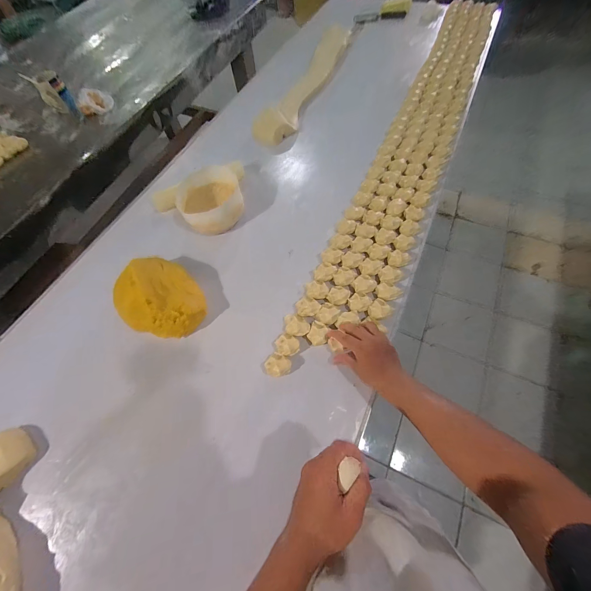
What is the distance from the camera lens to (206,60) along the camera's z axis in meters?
1.22

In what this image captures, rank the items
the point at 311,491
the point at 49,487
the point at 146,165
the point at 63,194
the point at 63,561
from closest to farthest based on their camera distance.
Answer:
the point at 311,491 < the point at 63,561 < the point at 49,487 < the point at 63,194 < the point at 146,165

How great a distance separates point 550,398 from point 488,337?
353 millimetres

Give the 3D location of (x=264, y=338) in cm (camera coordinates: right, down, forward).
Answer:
(-6.9, 9.5, 59.9)

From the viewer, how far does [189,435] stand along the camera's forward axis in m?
0.54

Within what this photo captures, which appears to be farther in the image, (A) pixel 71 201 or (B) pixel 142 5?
(B) pixel 142 5

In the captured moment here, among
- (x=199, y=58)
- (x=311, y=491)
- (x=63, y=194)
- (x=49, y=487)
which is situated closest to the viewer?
(x=311, y=491)

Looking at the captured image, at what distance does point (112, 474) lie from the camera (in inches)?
19.92

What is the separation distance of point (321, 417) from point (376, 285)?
313mm

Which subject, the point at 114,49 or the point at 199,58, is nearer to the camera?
the point at 199,58

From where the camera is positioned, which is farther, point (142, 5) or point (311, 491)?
point (142, 5)

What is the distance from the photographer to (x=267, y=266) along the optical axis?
2.277 ft

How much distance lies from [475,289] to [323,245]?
4.004ft

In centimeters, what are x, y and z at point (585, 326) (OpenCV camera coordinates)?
(136.9, 14.5, 128.9)

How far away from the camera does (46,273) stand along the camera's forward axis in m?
0.89

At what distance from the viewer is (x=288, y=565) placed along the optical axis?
0.965 ft

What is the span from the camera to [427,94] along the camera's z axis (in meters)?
0.93

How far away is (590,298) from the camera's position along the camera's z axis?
52.35 inches

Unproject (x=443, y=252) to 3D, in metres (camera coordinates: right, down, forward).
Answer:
(0.913, -0.263, 1.684)

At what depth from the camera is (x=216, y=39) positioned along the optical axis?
122.9 centimetres

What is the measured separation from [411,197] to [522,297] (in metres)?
1.11

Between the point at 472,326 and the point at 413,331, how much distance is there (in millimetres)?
303

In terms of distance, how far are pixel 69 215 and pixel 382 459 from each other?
5.016 ft
